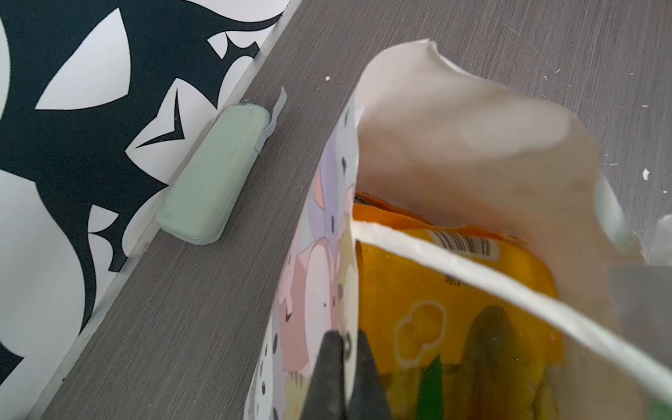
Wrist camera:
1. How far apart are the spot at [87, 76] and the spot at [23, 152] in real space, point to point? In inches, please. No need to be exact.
3 in
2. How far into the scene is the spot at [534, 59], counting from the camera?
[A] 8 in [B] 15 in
[B]
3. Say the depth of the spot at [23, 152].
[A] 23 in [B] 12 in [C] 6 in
[B]
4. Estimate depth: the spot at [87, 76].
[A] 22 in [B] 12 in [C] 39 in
[B]
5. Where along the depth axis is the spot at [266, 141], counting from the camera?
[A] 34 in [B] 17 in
[B]
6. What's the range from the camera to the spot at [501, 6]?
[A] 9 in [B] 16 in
[B]
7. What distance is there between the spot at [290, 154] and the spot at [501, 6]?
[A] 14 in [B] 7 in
[A]
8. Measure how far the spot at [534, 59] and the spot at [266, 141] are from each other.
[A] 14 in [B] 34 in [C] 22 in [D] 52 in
[A]
